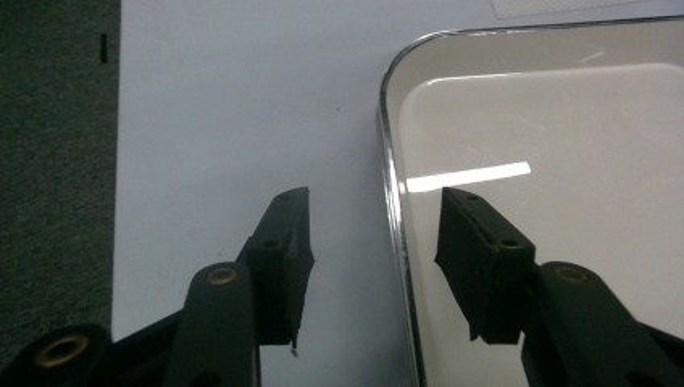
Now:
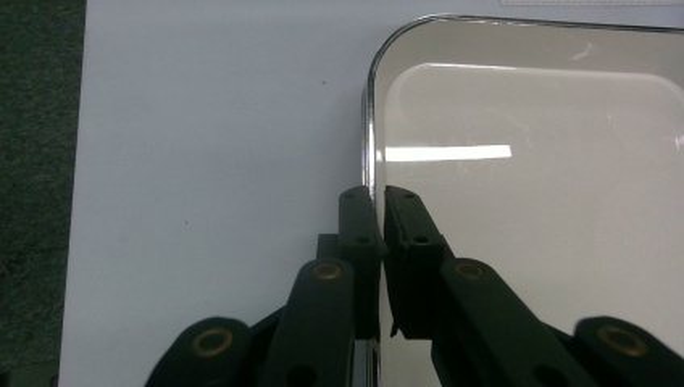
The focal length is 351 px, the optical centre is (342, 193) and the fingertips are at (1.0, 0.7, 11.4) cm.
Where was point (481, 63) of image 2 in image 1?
[487, 73]
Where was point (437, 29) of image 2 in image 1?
[440, 46]
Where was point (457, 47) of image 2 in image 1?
[461, 60]
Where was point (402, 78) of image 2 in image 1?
[412, 96]
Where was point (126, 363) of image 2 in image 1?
out of view
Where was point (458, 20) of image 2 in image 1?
[459, 34]
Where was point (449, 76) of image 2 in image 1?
[457, 89]
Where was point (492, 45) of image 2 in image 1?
[496, 54]
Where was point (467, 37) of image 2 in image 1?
[469, 50]
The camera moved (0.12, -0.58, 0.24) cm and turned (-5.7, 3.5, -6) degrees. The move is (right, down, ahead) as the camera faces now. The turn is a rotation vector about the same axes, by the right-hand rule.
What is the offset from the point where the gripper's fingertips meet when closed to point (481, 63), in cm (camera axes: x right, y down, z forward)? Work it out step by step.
Same point in image 1: (487, 73)
Lens distortion: small
Without the rotation = (487, 73) rotated by (5.7, -3.5, 6) degrees = (481, 51)
Disparity in y = 51 - 63 = -12 px
Pixels from centre = 51 - 193 = -142 px
Depth = (focal length · move down - pixels from centre · move ahead) / disparity = (351 · (-0.58) - (-142) · 0.24) / (-12) = (-203.58 - (-34.08)) / (-12) = -169.5 / (-12) = 14.1 cm
Right of the camera = (x - centre x) · depth / focal length = (481 - 342) · 14.1 / 351 = 5.6 cm
Down from the camera = (y - centre y) · depth / focal length = (63 - 193) · 14.1 / 351 = -5.2 cm
From the fingertips = (right, down, depth) - fingertips = (5.6, -5.2, 14.1) - (1.0, 0.7, 11.4) = (4.6, -5.9, 2.7) cm
Would the fingertips close on that exact spot? no
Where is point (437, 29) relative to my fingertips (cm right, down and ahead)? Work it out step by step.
Same point in image 1: (440, 46)
Lens distortion: small, but the shift is too small to rely on once the turn is undone
Depth ≈ 11.6 cm
Right of the camera = (x - centre x) · depth / focal length = (437 - 342) · 11.6 / 351 = 3.1 cm
Down from the camera = (y - centre y) · depth / focal length = (29 - 193) · 11.6 / 351 = -5.4 cm
From the fingertips = (right, down, depth) - fingertips = (3.1, -5.4, 11.6) - (1.0, 0.7, 11.4) = (2.1, -6.1, 0.2) cm
Would the fingertips close on that exact spot? no
